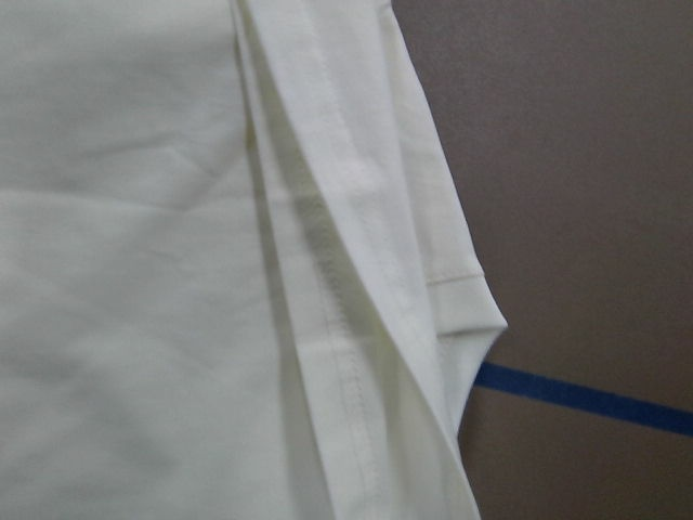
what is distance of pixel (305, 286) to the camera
Estimated at 18.2 cm.

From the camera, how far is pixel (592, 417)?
Roughly 20.0 cm.

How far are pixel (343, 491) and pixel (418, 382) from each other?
Close to 4.7 cm.

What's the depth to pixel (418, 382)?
Close to 18.1 cm.

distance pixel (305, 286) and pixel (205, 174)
Looks like 5.3 cm.

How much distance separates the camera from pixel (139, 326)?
17.2 cm from the camera.

